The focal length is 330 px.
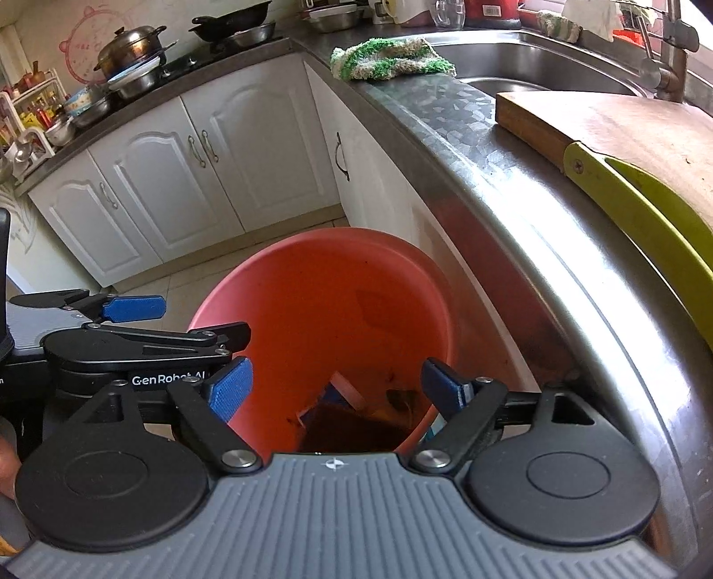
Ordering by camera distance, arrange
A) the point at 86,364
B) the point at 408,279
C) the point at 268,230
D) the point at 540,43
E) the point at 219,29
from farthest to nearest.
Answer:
the point at 268,230 > the point at 219,29 > the point at 540,43 > the point at 408,279 > the point at 86,364

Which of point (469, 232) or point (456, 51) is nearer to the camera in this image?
point (469, 232)

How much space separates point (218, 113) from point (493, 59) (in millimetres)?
795

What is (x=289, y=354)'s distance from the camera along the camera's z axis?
0.34 m

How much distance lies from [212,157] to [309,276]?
2.965 ft

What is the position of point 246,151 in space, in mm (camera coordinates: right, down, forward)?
(-299, -433, 1011)

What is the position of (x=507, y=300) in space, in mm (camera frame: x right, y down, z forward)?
(71, 7, 126)

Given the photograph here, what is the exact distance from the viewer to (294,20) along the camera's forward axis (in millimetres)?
954

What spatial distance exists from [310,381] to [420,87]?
13.20 inches

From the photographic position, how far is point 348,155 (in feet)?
2.03

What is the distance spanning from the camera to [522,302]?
0.12 metres

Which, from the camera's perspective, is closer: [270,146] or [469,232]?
[469,232]

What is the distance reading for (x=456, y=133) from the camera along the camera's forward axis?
181mm

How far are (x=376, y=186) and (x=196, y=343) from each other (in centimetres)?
36.5

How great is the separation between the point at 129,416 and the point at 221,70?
3.333 ft

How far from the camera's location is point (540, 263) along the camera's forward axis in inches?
4.31

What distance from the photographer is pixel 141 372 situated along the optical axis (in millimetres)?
113

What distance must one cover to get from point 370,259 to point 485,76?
49.1 centimetres

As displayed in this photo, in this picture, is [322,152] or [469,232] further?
[322,152]

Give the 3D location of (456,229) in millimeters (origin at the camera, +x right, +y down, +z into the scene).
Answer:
(60, -27, 157)

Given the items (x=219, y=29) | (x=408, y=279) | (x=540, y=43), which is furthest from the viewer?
(x=219, y=29)

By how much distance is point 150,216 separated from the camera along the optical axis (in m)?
1.11

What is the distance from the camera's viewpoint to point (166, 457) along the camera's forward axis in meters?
0.05
